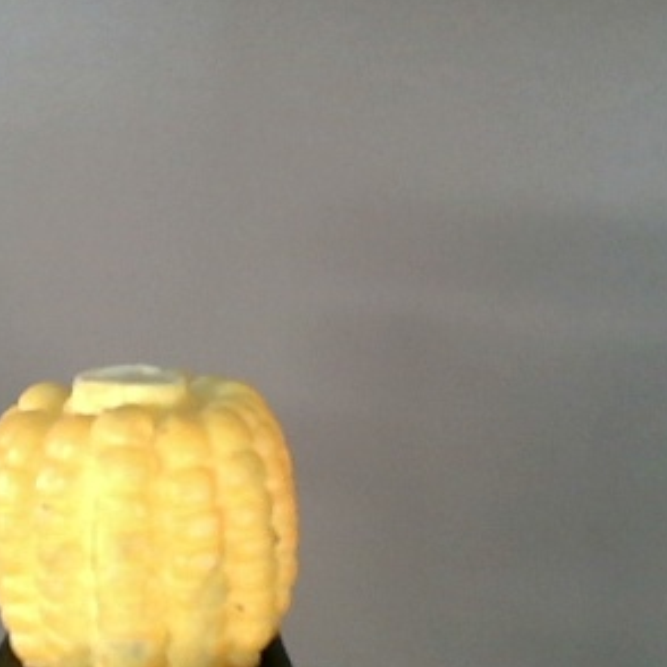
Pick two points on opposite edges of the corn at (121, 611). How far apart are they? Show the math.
Real span ≈ 3.9 cm
Edge pixels: (1, 611), (284, 611)
Apparent span = 284 - 1 = 283 px
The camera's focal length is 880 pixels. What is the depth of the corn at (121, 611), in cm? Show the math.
Distance = focal length × real span / apparent span = 880 × 3.9 / 283 = 12.1 cm
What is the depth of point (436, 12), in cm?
33.3
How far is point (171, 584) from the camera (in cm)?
11.5
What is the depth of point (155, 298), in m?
0.369
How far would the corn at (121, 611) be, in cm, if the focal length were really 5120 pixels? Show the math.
Distance = focal length × real span / apparent span = 5120 × 3.9 / 283 = 70.6 cm
